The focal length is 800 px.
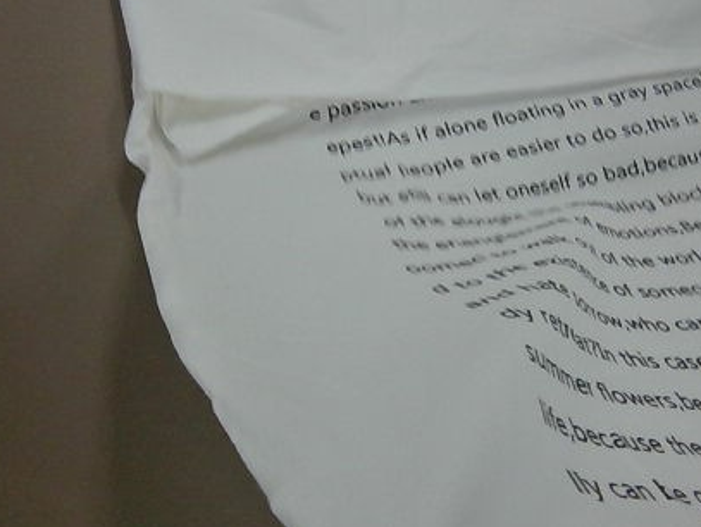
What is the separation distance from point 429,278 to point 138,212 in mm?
147

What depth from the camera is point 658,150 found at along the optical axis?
419 millimetres

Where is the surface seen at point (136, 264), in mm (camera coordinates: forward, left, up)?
(396, 106, 0)

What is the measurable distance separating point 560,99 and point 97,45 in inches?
9.48

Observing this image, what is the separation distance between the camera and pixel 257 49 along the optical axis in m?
0.411

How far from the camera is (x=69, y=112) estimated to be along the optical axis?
40.2 centimetres

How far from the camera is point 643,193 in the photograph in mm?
411

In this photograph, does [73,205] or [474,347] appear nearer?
[474,347]

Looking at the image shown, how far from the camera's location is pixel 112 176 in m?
0.400

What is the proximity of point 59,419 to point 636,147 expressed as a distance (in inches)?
12.63

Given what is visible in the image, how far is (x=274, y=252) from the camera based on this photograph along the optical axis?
1.255 ft

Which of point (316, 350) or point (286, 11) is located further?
point (286, 11)

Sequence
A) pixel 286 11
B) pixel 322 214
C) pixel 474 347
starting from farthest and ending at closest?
pixel 286 11, pixel 322 214, pixel 474 347

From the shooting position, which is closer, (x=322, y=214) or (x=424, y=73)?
(x=322, y=214)

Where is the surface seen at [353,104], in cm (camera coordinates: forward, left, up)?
(40.1, -0.2, 8.0)

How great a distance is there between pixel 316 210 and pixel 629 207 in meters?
0.159

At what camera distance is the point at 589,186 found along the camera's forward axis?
41.1 cm

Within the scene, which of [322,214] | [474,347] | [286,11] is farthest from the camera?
[286,11]

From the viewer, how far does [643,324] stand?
15.01 inches

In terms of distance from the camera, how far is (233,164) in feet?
1.286

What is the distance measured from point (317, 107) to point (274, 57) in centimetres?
3.7

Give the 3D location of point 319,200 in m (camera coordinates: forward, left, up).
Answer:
(0.391, 0.015, 0.031)

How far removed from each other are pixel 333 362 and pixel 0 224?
17.8 cm
